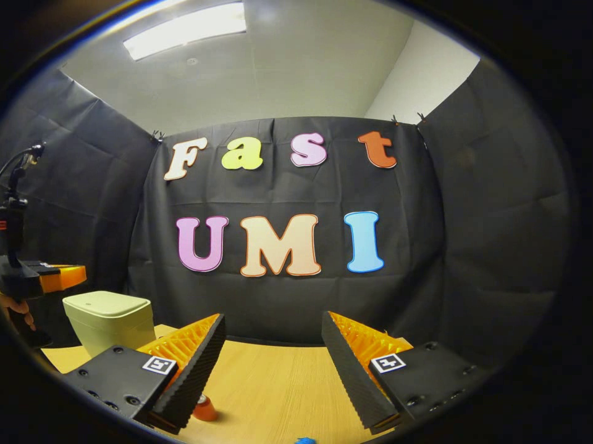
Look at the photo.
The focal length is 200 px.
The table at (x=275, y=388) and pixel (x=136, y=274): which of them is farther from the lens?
pixel (x=136, y=274)
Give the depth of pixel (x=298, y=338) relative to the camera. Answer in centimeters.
75.3cm
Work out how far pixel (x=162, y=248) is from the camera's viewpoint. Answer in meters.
0.897m
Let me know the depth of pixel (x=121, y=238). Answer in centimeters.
83.7cm
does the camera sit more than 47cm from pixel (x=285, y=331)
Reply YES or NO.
YES
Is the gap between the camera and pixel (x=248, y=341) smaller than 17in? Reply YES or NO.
NO
